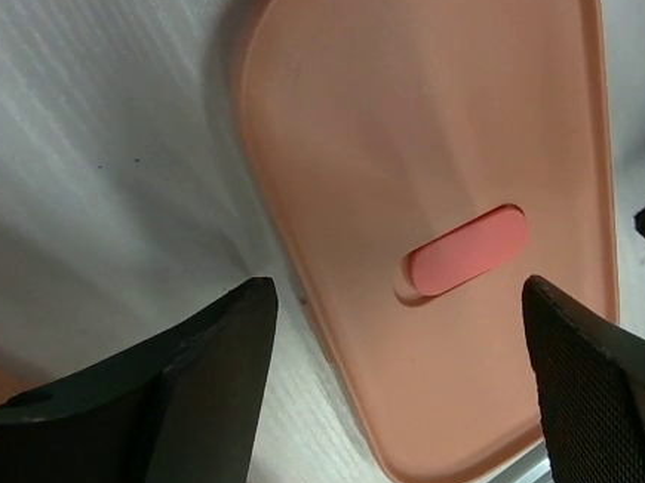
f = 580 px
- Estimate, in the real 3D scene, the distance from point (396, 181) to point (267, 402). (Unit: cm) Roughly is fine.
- ~8 centimetres
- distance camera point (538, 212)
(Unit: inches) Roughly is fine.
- 7 inches from the camera.
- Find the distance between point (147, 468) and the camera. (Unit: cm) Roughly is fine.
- About 8 centimetres.
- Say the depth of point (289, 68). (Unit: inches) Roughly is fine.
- 5 inches from the camera.
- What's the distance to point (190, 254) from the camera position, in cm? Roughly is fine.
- Somewhere near 15 centimetres.
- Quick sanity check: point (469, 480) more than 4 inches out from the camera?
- yes
